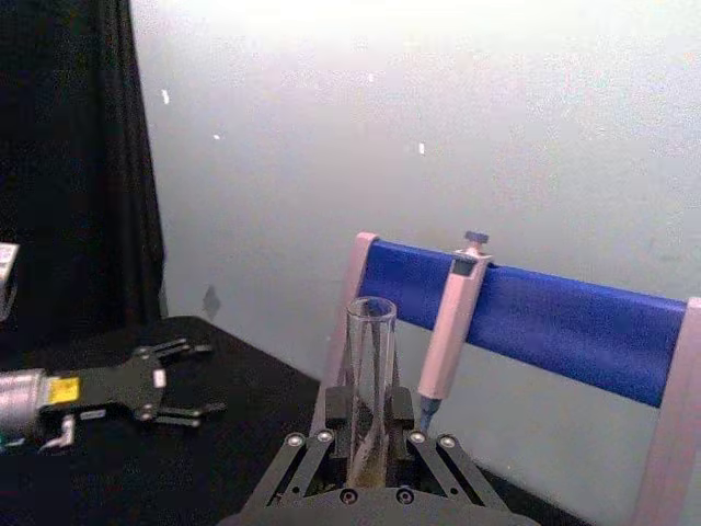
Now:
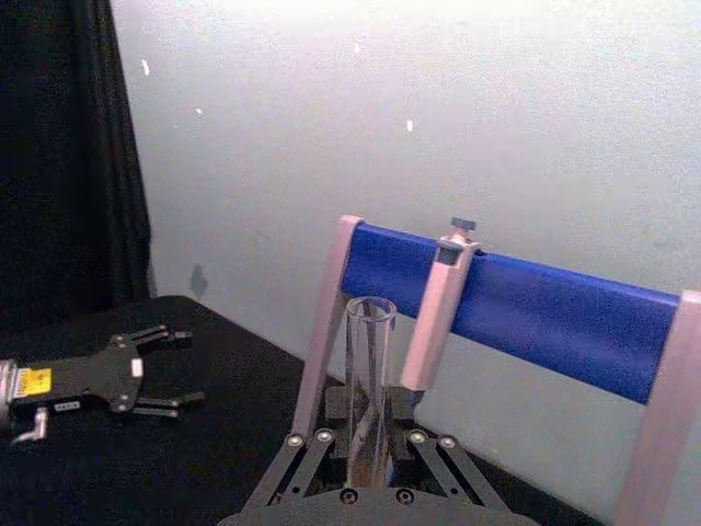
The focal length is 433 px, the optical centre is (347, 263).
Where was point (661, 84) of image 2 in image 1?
[660, 107]
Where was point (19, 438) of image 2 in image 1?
[46, 445]
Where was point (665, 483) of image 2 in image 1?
[681, 484]
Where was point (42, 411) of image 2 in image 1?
[69, 418]
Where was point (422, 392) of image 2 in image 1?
[438, 401]
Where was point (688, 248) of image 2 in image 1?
[693, 259]
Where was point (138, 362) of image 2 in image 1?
[161, 373]
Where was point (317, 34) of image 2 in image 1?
[331, 63]
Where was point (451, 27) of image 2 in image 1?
[460, 56]
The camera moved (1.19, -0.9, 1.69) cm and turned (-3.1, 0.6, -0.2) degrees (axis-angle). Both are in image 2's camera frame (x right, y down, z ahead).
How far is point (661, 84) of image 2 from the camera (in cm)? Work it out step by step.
In image 1: (660, 107)
Lens distortion: small
With the camera's turn undone = (660, 107) rotated by (3.1, -0.6, 0.2) degrees = (660, 82)
Disparity in y = 82 - 84 = -2 px, too small to triangulate
Depth ~ 32.2 cm
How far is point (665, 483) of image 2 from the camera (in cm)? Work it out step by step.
In image 1: (681, 484)
Lens distortion: small
With the camera's turn undone = (681, 484) rotated by (3.1, -0.6, 0.2) degrees = (665, 455)
Disparity in y = 455 - 483 = -28 px
Pixels from centre = 455 - 263 = 192 px
Depth = (focal length * move down - pixels from centre * move ahead) / disparity = (433 * (-0.9) - 192 * 1.69) / (-28) = (-389.7 - 324.48) / (-28) = -714.18 / (-28) = 25.5 cm
